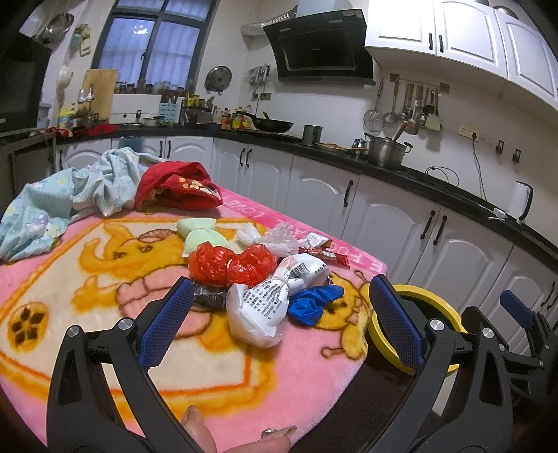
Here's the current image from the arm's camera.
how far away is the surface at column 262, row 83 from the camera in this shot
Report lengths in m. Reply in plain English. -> The surface at column 262, row 83 sits 1.867 m from the camera.
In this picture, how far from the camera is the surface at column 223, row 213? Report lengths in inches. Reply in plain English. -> The surface at column 223, row 213 is at a depth of 21.7 in.
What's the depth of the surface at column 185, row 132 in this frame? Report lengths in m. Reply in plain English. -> The surface at column 185, row 132 is at a depth of 1.416 m.
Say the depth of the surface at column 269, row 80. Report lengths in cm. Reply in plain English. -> In this image, the depth of the surface at column 269, row 80 is roughly 181.9 cm.
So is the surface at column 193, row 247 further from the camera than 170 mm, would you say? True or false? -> True
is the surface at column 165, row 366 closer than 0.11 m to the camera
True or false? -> False
